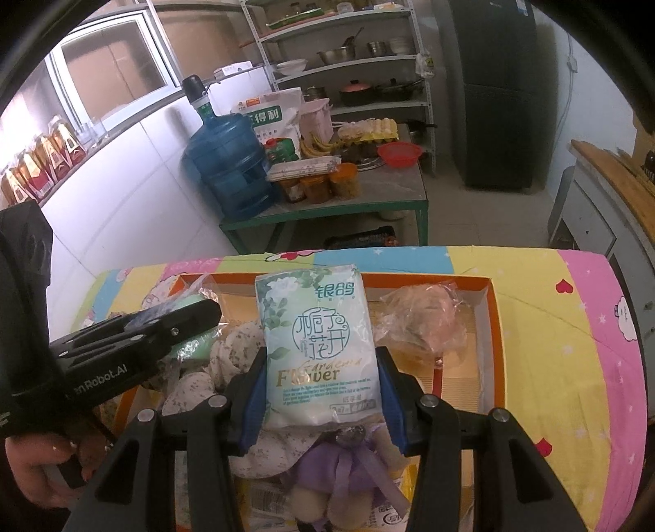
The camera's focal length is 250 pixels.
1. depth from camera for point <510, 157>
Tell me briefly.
The camera is 46.4 inches from point <510, 157>.
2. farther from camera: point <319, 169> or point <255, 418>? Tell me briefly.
Point <319, 169> is the more distant one.
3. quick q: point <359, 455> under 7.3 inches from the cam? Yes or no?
yes
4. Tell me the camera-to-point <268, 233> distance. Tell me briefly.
Around 54.1 inches.
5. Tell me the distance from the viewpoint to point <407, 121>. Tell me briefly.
Maybe 59.3 inches.
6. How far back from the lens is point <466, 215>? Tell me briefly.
Approximately 53.0 inches.
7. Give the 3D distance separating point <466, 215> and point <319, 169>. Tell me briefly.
Somewhere around 42.3 inches.
